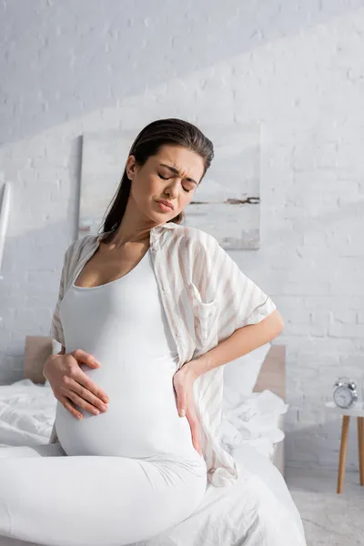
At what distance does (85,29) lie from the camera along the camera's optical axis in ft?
13.9

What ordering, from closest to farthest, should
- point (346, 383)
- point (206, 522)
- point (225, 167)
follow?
1. point (206, 522)
2. point (346, 383)
3. point (225, 167)

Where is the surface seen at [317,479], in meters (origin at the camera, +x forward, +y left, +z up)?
(3.46, -0.80, -1.21)

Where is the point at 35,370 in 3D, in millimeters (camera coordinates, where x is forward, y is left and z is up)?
(3939, 980, -656)

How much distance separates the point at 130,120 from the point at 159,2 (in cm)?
85

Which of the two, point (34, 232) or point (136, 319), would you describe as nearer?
point (136, 319)

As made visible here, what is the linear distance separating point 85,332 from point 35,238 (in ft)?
10.3

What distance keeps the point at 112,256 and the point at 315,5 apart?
10.9ft

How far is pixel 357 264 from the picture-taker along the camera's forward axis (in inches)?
148

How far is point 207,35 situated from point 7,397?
273cm

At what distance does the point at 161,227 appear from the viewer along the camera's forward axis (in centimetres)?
129

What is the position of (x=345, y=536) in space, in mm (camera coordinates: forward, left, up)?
(2467, -686, -1107)

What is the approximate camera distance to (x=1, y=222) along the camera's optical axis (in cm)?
414

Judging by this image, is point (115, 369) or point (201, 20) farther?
point (201, 20)

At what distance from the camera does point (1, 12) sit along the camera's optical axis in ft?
14.3

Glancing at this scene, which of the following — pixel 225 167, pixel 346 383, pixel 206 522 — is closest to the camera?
pixel 206 522

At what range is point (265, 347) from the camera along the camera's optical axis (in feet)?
11.7

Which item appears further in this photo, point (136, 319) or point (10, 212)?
point (10, 212)

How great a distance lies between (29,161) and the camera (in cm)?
424

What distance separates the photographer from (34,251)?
13.6 feet

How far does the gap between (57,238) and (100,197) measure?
426 millimetres

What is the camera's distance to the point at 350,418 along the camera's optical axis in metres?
3.66

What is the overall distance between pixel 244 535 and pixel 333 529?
5.49 feet
